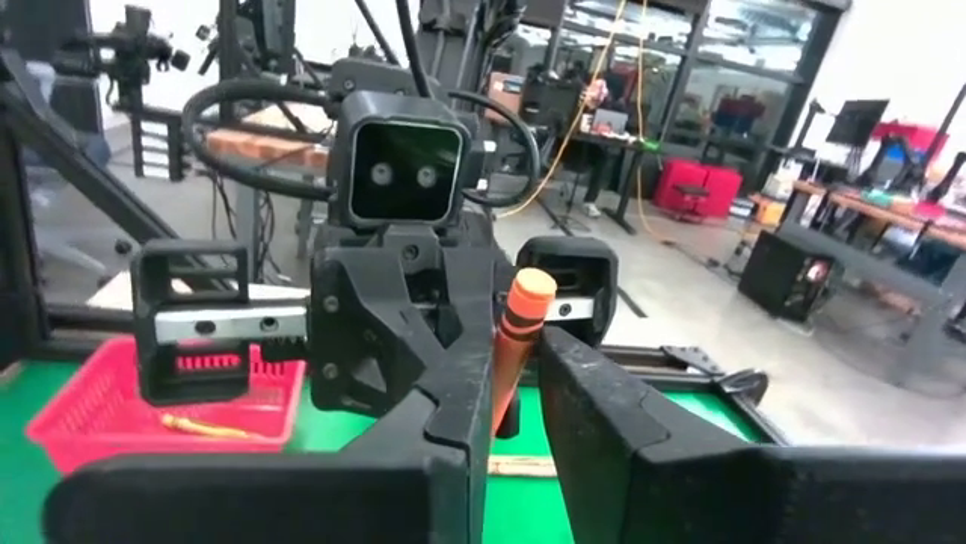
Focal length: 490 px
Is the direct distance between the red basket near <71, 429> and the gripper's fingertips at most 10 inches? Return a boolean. false
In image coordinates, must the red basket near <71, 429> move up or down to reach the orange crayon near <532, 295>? up
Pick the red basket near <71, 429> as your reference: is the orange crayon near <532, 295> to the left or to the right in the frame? right
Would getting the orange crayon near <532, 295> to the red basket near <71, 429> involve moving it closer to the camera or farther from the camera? farther
